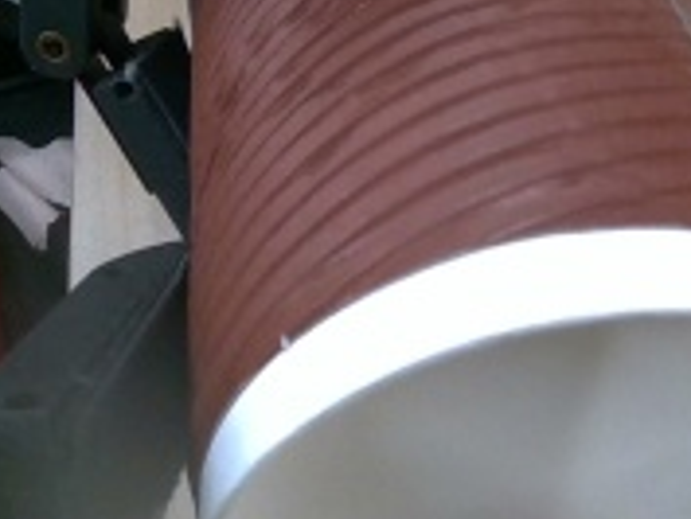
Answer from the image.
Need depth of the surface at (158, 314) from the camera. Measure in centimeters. About 8.0 centimeters from the camera.
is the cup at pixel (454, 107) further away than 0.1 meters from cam Nope.
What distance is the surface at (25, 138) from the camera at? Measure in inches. Looks like 14.5 inches.
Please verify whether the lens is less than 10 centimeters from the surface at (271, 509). Yep.
